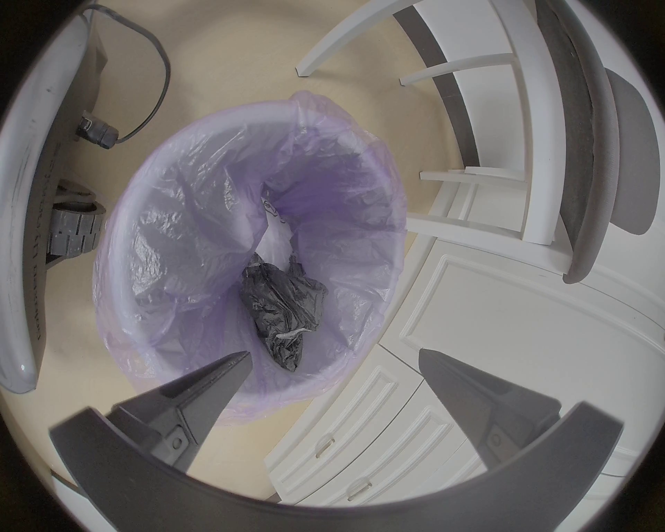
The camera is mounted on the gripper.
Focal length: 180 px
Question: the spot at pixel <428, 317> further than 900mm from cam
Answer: No.

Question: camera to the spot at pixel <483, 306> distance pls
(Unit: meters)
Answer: Estimated at 0.383m.

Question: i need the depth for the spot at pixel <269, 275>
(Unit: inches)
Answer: The spot at pixel <269, 275> sits about 7.2in away.

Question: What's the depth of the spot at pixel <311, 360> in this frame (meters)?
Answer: It's roughly 0.176m from the lens.

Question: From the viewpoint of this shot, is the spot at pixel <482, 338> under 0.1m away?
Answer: No.

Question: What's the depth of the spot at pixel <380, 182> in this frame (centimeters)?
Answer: I'd say 13.8cm.

